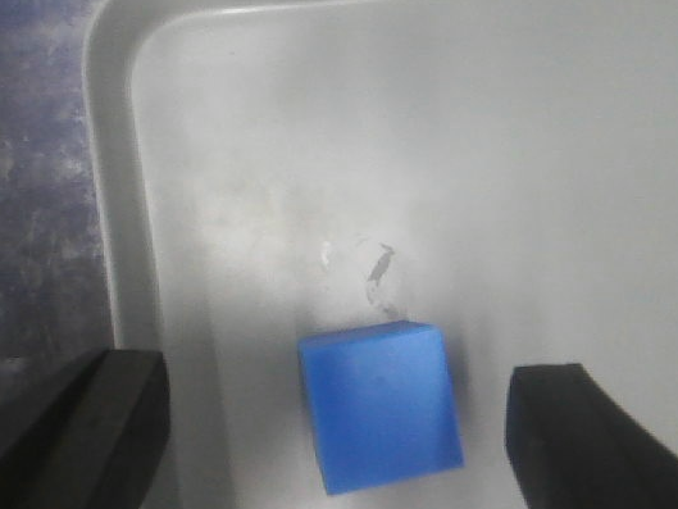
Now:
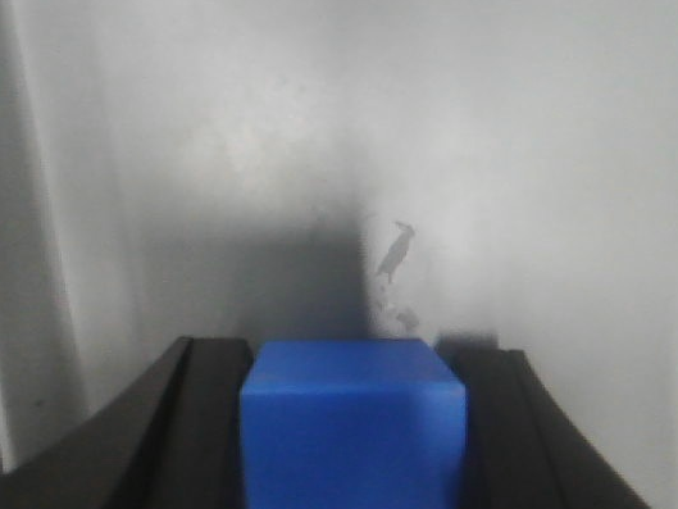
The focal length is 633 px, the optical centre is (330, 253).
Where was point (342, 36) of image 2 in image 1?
[341, 124]
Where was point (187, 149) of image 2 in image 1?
[241, 197]
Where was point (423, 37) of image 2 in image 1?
[394, 124]
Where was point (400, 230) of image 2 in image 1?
[384, 250]
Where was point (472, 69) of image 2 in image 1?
[427, 144]
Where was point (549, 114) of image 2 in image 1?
[480, 172]
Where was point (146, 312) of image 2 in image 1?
[212, 307]
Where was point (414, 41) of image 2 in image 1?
[389, 126]
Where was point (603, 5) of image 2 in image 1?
[512, 102]
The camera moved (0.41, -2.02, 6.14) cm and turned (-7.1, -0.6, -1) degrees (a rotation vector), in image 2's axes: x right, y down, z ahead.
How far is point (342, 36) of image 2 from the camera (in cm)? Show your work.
Same point in image 1: (341, 124)
Lens distortion: small
Without the rotation = (341, 124) rotated by (7.1, 0.6, 1) degrees = (351, 40)
Shift in x = 351 - 342 = 9 px, too small to triangulate
Depth by eye ≈ 13.0 cm
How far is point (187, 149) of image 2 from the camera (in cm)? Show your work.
Same point in image 1: (241, 197)
Lens distortion: small
Without the rotation = (241, 197) rotated by (7.1, 0.6, 1) degrees = (248, 115)
Shift in x = 248 - 187 = 61 px
Pixels from centre = 248 - 330 = -82 px
Depth = (focal length * move right - pixels from centre * move ahead) / shift = (633 * 0.41 - (-82) * 6.14) / 61 = (259.53 - (-503.48)) / 61 = 763.01 / 61 = 12.5 cm
